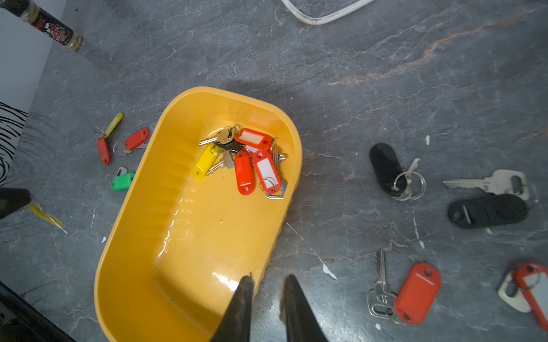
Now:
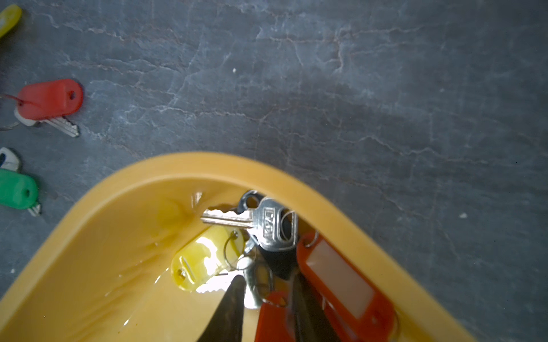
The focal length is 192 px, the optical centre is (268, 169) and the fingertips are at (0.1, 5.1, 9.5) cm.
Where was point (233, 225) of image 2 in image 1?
[211, 142]
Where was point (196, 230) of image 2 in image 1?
[199, 152]
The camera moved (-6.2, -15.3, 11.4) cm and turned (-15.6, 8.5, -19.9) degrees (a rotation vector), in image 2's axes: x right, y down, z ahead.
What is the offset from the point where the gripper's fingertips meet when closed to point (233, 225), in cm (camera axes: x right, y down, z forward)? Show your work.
Match in image 1: (211, 142)
Lens distortion: small
With the camera's turn undone = (211, 142) rotated by (15.6, -8.5, 19.9) degrees = (196, 56)
Parallax in y = 56 − 225 = -169 px
Pixels from centre = 56 − 169 = -113 px
Depth = (focal length × move down − pixels from centre × move ahead) / parallax = (192 × (-15.3) − (-113) × 11.4) / (-169) = (-2937.6 − (-1288.2)) / (-169) = -1649.4 / (-169) = 9.8 cm
Right of the camera = (x − centre x) × depth / focal length = (233 − 268) × 9.8 / 192 = -1.8 cm
Down from the camera = (y − centre y) × depth / focal length = (225 − 169) × 9.8 / 192 = 2.9 cm
From the fingertips = (right, down, depth) − fingertips = (-1.8, 2.9, 9.8) − (0.1, 5.1, 9.5) = (-1.9, -2.2, 0.3) cm
If I closed now, would that point be between the fingertips? no
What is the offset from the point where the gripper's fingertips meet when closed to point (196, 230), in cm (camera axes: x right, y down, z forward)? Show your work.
Match in image 1: (199, 152)
Lens distortion: small
With the camera's turn undone = (199, 152) rotated by (15.6, -8.5, 19.9) degrees = (179, 62)
Parallax in y = 62 − 230 = -168 px
Pixels from centre = 62 − 169 = -107 px
Depth = (focal length × move down − pixels from centre × move ahead) / parallax = (192 × (-15.3) − (-107) × 11.4) / (-168) = (-2937.6 − (-1219.8)) / (-168) = -1717.8 / (-168) = 10.2 cm
Right of the camera ≈ -3.8 cm
Down from the camera ≈ 3.0 cm
From the fingertips = (right, down, depth) − fingertips = (-3.8, 3.0, 10.2) − (0.1, 5.1, 9.5) = (-3.9, -2.1, 0.7) cm
If I closed now, would that point be between the fingertips? maybe
